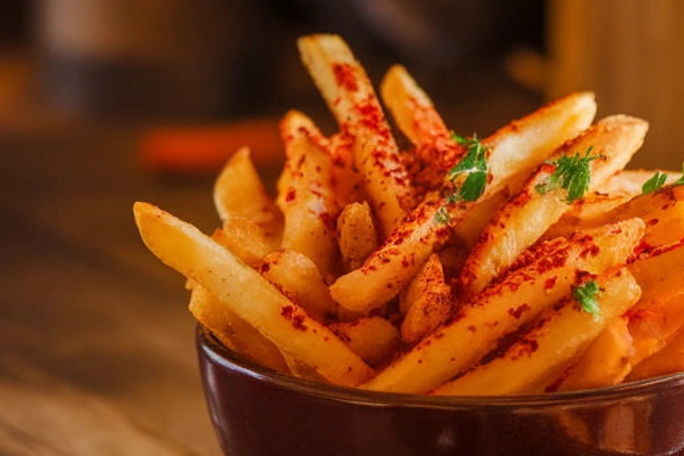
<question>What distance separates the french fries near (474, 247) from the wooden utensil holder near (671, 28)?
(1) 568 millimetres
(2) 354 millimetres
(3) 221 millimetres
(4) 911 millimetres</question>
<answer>(1)</answer>
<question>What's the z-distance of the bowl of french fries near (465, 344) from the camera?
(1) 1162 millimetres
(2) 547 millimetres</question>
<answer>(2)</answer>
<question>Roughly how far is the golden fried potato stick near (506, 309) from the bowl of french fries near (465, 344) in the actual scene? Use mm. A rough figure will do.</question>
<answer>11 millimetres</answer>
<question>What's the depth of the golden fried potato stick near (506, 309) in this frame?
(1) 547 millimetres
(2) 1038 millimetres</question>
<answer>(1)</answer>
